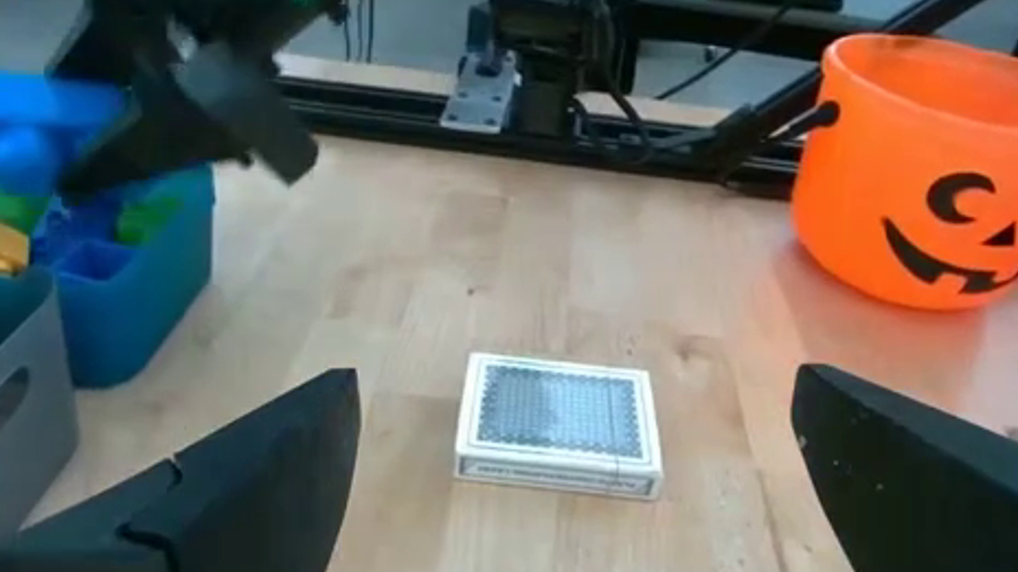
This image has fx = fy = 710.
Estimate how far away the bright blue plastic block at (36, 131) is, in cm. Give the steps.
True size ≈ 5.6 cm
Edges: (31, 196), (42, 76)
Apparent size = √((42 − 31)² + (196 − 76)²) = 121 px
Distance = focal length × true size ÷ apparent size = 710 × 5.6 ÷ 121 = 32.9 cm
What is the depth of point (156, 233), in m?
0.34
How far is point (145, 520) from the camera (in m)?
0.06
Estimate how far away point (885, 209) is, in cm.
41.6
